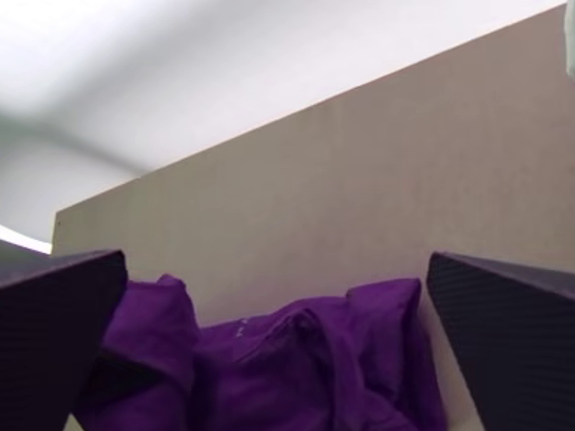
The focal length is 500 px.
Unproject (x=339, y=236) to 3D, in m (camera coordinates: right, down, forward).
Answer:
(0.048, 0.020, 0.453)

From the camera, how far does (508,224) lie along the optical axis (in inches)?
13.87

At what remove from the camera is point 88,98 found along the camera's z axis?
2.044ft

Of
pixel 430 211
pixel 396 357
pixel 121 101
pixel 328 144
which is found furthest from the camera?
pixel 121 101

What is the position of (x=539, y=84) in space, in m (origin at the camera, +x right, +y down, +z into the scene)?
(0.207, -0.101, 0.356)

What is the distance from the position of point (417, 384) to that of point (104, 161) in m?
0.639

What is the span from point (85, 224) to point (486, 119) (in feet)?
2.114

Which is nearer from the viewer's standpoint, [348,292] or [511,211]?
[511,211]

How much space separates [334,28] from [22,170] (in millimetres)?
647

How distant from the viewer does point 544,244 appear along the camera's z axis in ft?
1.085

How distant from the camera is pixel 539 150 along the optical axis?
347 mm

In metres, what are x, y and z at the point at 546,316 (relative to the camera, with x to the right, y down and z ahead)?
(0.038, 0.016, 0.066)

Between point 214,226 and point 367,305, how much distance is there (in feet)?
0.786

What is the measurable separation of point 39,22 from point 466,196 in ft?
1.561

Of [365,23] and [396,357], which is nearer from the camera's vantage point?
[396,357]

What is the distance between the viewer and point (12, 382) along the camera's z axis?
0.065 metres

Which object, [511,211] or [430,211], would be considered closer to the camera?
[511,211]

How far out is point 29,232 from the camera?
1.156 metres

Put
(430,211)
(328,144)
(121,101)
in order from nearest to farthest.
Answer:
(430,211) → (328,144) → (121,101)

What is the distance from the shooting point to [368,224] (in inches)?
17.16

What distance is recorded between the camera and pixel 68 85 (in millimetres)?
592

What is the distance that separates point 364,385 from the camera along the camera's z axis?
35.4cm

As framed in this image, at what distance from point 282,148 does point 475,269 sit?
449 mm
